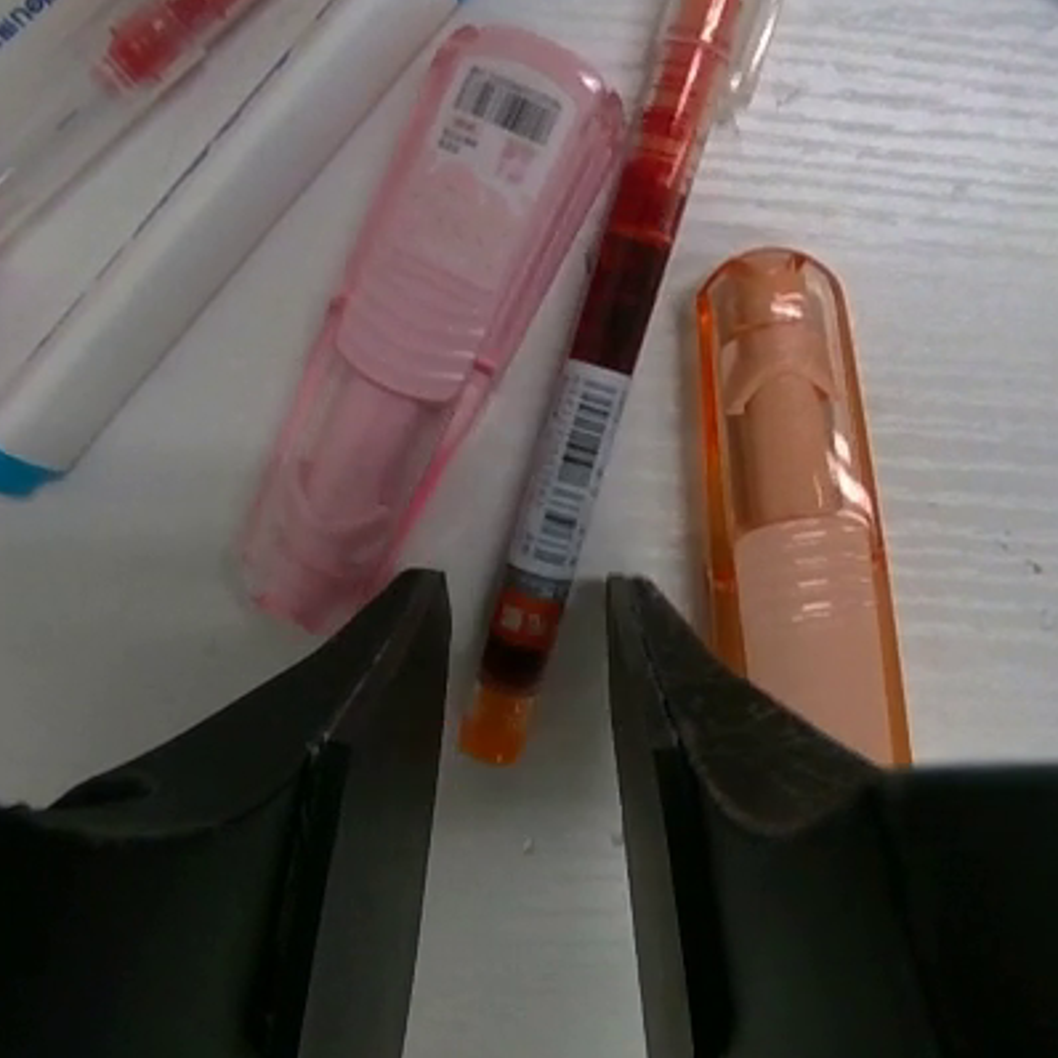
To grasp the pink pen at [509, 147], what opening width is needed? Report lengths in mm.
Probably around 25 mm.
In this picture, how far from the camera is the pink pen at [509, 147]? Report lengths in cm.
The depth is 14.2 cm.
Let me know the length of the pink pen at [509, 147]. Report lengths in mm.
Around 87 mm, longest side.
